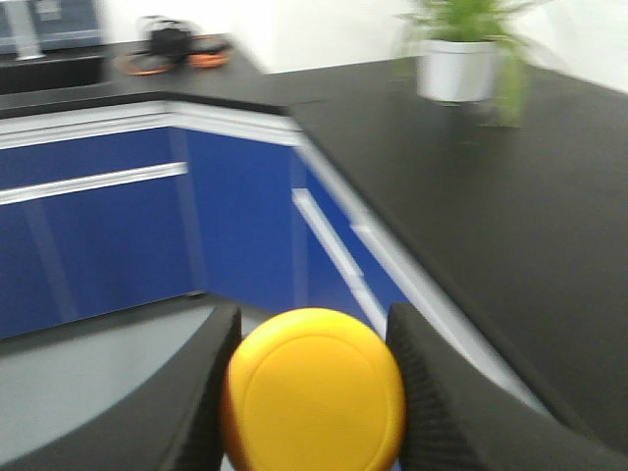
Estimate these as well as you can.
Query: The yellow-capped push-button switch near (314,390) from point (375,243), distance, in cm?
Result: 68.8 cm.
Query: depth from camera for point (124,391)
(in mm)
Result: 1426 mm.
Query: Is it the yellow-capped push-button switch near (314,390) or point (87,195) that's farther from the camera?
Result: Point (87,195).
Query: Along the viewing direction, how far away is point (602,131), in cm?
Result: 91.8 cm.
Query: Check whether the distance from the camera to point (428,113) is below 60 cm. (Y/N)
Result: N.
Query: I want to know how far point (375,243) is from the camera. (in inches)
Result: 30.4 in.
